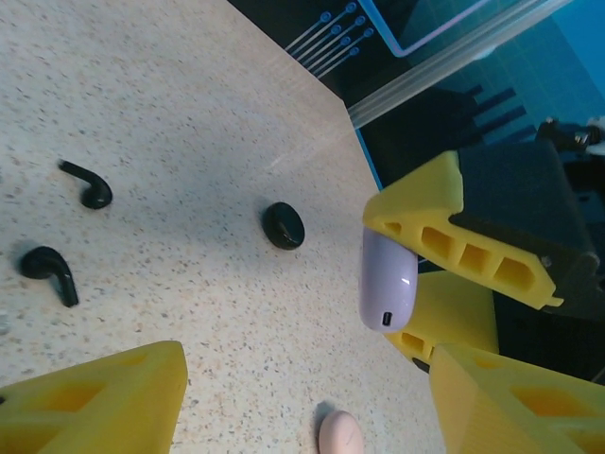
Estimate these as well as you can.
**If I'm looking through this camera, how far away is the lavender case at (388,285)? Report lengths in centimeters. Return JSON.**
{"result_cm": 12.8}

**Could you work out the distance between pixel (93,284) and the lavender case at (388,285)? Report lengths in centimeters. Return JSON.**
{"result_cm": 15.6}

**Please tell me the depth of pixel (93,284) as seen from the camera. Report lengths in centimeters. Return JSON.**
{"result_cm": 19.4}

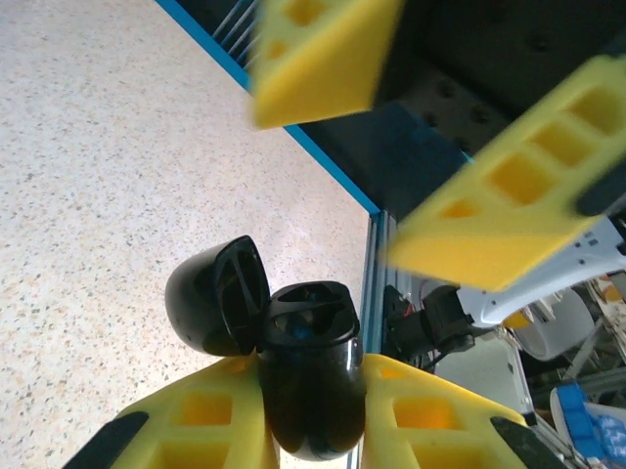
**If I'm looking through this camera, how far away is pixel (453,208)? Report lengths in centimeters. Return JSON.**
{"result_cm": 7.9}

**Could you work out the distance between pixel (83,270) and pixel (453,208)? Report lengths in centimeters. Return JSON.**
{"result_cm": 32.9}

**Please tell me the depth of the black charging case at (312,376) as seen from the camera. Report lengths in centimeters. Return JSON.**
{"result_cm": 6.4}

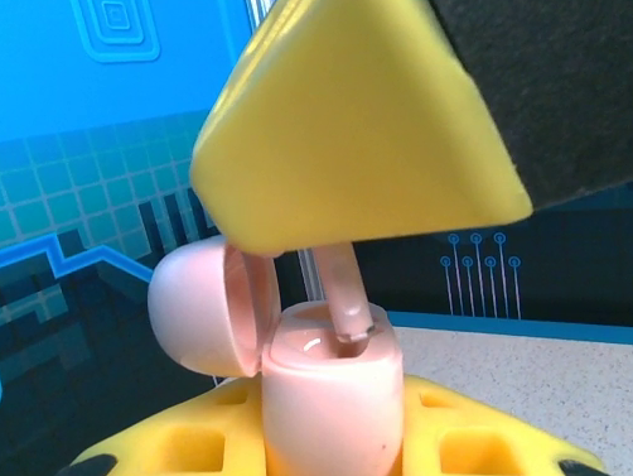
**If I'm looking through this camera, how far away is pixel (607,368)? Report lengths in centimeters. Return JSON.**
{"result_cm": 59.5}

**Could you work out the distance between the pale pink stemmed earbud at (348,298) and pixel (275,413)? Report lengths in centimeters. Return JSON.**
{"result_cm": 1.8}

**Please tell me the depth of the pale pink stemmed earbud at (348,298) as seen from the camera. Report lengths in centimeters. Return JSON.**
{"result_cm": 7.0}

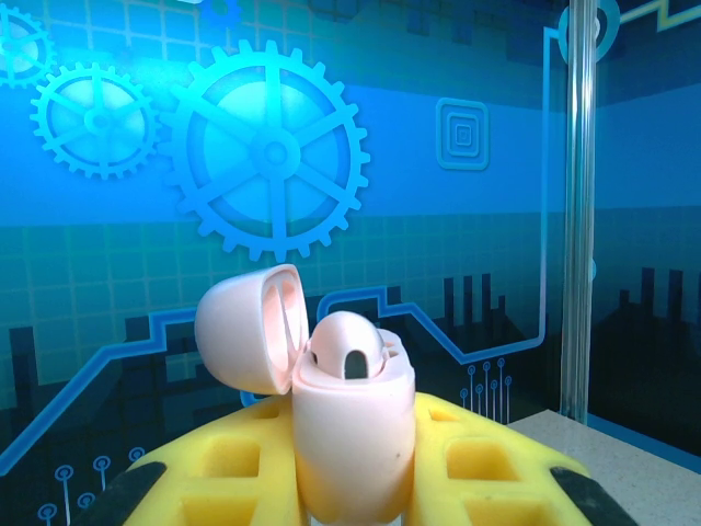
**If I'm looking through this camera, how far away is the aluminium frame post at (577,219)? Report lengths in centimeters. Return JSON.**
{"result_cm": 82.9}

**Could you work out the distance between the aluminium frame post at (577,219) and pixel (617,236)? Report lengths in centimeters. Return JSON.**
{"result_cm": 7.5}

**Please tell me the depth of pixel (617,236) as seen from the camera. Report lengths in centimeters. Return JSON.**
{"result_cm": 78.7}

